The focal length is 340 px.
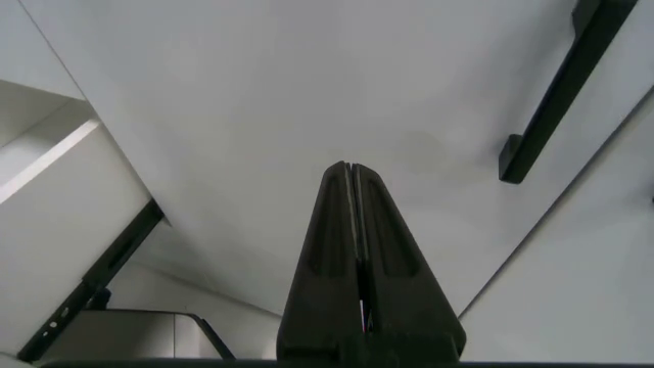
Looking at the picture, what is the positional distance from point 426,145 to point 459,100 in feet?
0.111

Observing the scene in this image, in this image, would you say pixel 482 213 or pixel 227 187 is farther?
pixel 227 187

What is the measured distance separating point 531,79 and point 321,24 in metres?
0.091

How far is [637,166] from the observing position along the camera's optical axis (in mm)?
150

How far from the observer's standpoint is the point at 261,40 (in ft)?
0.528

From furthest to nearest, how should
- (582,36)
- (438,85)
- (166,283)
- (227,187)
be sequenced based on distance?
(166,283), (227,187), (438,85), (582,36)

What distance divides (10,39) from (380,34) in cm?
27.5

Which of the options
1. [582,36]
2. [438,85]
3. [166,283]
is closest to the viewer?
[582,36]

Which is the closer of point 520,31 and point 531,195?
point 520,31

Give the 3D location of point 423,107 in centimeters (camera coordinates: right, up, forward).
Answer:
(4.8, 3.6, 16.3)

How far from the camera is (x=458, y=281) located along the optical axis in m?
0.283

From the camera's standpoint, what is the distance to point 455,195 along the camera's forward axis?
20.4 centimetres

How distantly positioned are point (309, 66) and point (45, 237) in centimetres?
31.1

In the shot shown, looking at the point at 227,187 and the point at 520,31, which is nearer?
the point at 520,31

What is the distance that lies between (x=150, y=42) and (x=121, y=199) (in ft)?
0.775

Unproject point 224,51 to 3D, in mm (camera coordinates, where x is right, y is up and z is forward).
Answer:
(-55, 69, 175)

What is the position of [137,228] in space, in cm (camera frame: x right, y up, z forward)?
(-22.8, -5.7, 39.3)

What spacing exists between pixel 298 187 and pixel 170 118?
10.8 cm

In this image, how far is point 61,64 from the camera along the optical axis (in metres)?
0.239

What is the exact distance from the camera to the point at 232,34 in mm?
164

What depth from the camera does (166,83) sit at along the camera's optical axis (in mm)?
212

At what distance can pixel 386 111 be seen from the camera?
17.1 cm

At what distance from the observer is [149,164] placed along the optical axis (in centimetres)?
31.6
